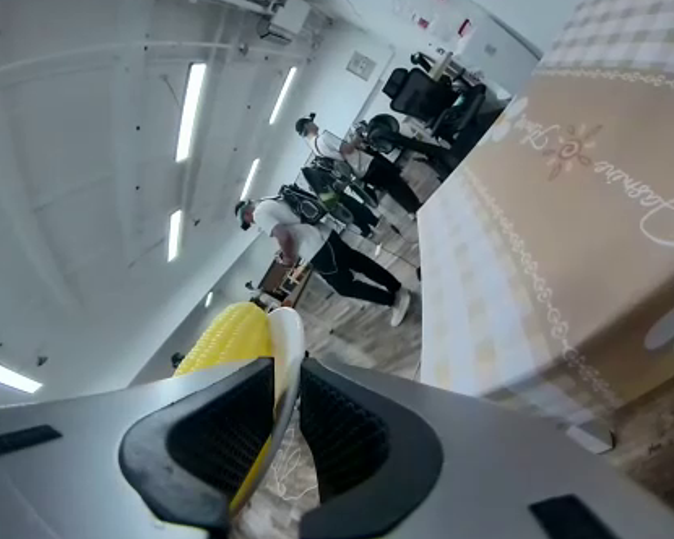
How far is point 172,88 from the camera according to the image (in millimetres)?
2131

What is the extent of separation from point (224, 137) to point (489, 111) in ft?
13.986

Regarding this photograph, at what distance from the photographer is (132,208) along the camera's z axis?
2855 millimetres

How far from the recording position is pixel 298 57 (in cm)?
357.9

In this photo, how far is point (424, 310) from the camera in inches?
17.81

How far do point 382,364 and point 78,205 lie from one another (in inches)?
150.11

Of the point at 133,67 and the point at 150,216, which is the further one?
the point at 150,216

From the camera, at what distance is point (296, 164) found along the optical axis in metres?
4.958

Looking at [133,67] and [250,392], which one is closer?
[250,392]

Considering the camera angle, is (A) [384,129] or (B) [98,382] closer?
(A) [384,129]

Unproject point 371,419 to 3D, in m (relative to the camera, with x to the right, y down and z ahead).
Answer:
(0.011, 0.046, 0.071)

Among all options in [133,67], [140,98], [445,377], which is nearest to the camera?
[445,377]

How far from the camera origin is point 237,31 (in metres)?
2.129

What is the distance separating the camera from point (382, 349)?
1.950m

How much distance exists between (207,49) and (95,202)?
2.574 metres

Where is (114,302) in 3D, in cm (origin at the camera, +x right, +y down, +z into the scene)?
(-408.8, 77.4, 341.9)

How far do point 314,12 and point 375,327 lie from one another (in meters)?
5.072

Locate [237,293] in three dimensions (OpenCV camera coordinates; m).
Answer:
(-2.062, 0.535, 4.844)

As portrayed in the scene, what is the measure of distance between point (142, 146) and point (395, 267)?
361.0 centimetres

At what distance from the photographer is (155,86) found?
1.885 m

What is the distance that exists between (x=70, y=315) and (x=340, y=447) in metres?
5.045

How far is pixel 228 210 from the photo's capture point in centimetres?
516.5

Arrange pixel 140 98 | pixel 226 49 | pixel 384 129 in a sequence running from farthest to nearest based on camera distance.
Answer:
pixel 226 49, pixel 140 98, pixel 384 129
